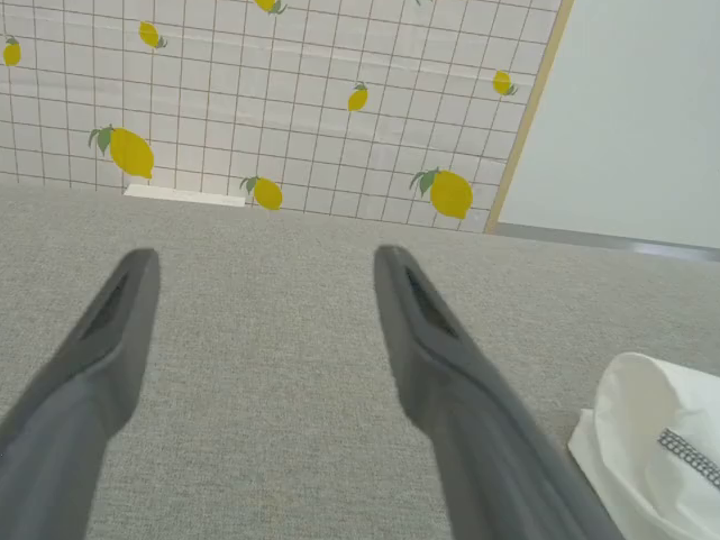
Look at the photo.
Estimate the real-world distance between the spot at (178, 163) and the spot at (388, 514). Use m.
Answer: 0.838 m
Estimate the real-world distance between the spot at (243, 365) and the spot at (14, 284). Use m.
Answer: 0.164 m
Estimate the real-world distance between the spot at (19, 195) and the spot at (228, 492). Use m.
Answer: 0.349 m
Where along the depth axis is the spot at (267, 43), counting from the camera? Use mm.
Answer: 869 mm
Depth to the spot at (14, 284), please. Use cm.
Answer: 32.3 cm
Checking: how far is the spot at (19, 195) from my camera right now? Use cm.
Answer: 43.6 cm
